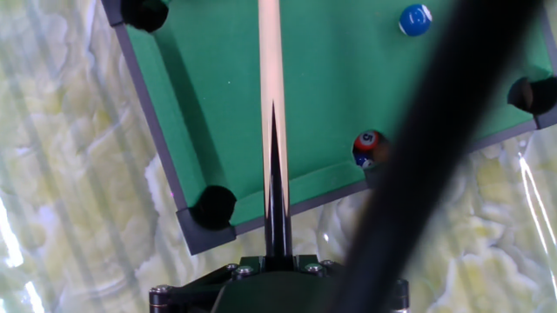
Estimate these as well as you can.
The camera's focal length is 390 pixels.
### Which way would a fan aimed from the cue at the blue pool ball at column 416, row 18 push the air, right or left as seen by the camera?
Right.

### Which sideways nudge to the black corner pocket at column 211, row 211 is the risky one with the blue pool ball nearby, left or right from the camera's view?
Right.

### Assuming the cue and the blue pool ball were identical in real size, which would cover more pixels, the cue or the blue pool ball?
The cue.

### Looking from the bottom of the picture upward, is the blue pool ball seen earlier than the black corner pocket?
No.

